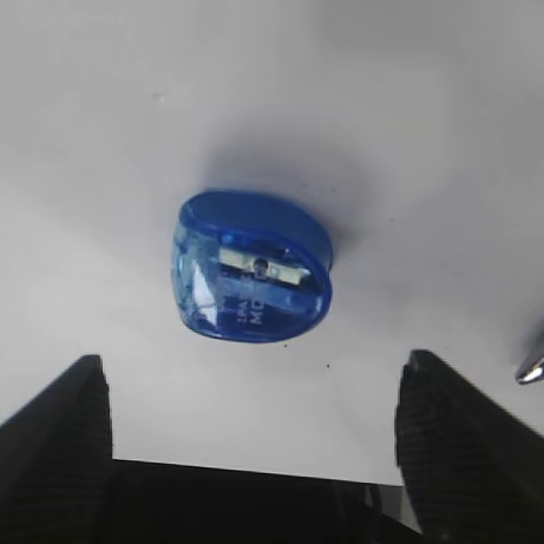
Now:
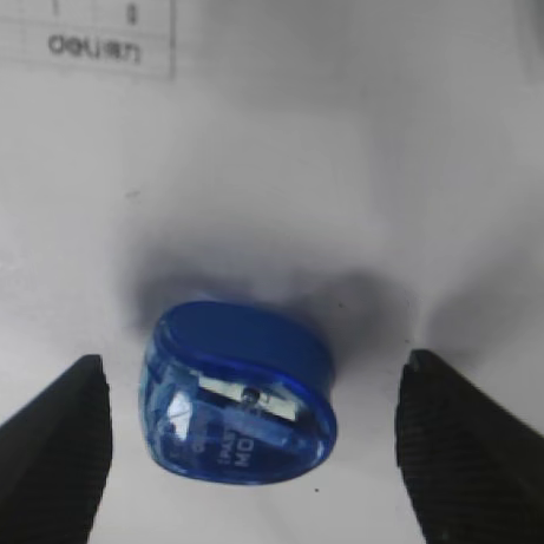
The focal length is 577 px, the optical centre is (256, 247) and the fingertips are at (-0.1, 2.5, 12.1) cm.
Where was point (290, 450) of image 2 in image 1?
[295, 309]
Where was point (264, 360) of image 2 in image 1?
[273, 230]
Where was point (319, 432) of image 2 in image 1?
[317, 290]
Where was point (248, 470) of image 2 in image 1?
[261, 328]
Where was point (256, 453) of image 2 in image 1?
[267, 312]
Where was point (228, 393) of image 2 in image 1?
[242, 264]
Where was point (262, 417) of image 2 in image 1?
[271, 283]
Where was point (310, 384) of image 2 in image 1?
[311, 253]
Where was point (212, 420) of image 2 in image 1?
[230, 286]
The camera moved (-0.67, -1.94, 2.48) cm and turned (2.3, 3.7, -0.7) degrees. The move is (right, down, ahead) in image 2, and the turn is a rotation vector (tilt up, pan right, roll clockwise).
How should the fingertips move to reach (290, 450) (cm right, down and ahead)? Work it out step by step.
Same point in image 1: (295, 309)
Lens distortion: small
Corrected for the turn = (295, 309) rotated by (-2.3, -3.7, 0.7) degrees = (257, 333)
Shift in y = 333 - 450 = -117 px
Pixels from centre = 333 - 247 = 86 px
Depth = (focal length × move down - pixels from centre × move ahead) / shift = (577 × (-1.94) - 86 × 2.48) / (-117) = (-1119.38 - 213.28) / (-117) = -1332.66 / (-117) = 11.4 cm
Right of the camera = (x - centre x) × depth / focal length = (290 - 256) × 11.4 / 577 = 0.7 cm
Down from the camera = (y - centre y) × depth / focal length = (450 - 247) × 11.4 / 577 = 4.0 cm
Offset = (right, down, depth) - fingertips = (0.7, 4.0, 11.4) - (-0.1, 2.5, 12.1) = (0.8, 1.5, -0.7) cm
Between the fingers? maybe
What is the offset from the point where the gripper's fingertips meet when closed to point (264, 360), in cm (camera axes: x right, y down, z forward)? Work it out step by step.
Same point in image 1: (273, 230)
Lens distortion: small
Corrected for the turn = (273, 230) rotated by (-2.3, -3.7, 0.7) degrees = (236, 253)
Shift in y = 253 - 360 = -107 px
Pixels from centre = 253 - 247 = 6 px
Depth = (focal length × move down - pixels from centre × move ahead) / shift = (577 × (-1.94) - 6 × 2.48) / (-107) = (-1119.38 - 14.88) / (-107) = -1134.26 / (-107) = 10.6 cm
Right of the camera = (x - centre x) × depth / focal length = (264 - 256) × 10.6 / 577 = 0.1 cm
Down from the camera = (y - centre y) × depth / focal length = (360 - 247) × 10.6 / 577 = 2.1 cm
Offset = (right, down, depth) - fingertips = (0.1, 2.1, 10.6) - (-0.1, 2.5, 12.1) = (0.2, -0.4, -1.5) cm
Between the fingers? maybe
